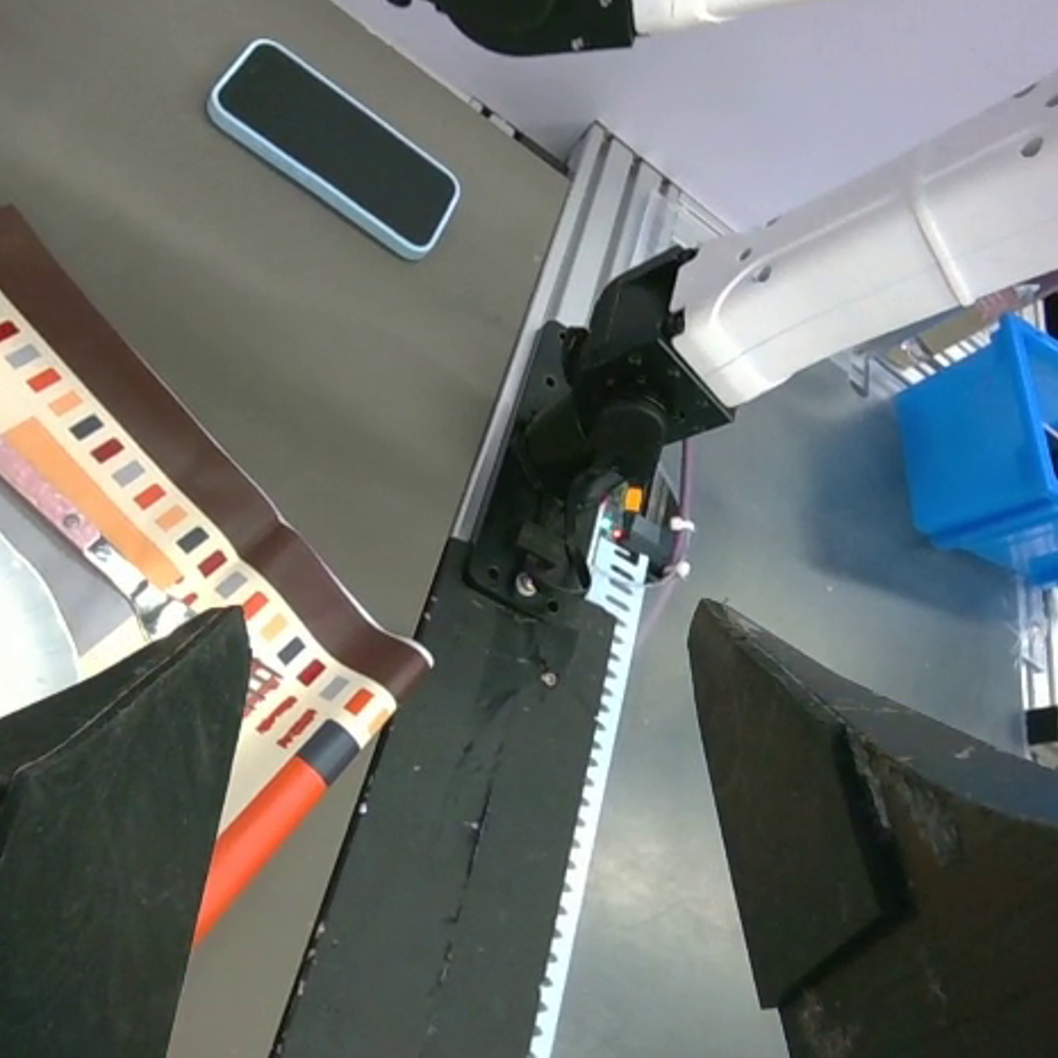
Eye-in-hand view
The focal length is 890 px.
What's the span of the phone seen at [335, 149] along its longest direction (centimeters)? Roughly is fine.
Estimated 15 centimetres.
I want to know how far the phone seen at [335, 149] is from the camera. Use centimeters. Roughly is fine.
I'd estimate 53 centimetres.
